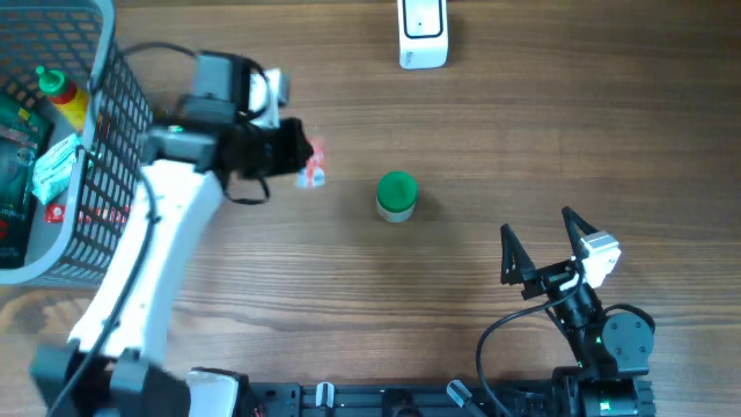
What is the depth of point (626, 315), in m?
0.591
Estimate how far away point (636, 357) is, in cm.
57.5
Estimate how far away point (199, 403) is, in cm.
57.8
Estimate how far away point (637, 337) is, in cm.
58.2
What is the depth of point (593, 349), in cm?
61.8
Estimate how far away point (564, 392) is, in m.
0.657
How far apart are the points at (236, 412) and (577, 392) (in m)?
0.431
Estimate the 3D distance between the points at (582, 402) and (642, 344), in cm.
10.9
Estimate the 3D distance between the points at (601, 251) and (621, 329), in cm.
15.3
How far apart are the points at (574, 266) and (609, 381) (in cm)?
15.4
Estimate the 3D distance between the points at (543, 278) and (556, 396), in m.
0.167
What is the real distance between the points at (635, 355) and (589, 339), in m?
0.054
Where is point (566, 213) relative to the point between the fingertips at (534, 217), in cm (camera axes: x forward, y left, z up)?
0.8, -4.8, 0.5
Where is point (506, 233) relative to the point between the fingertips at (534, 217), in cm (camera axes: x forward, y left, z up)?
-2.3, 4.4, -2.1
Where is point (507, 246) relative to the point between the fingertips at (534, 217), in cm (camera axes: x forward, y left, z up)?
-1.5, 4.1, -3.9
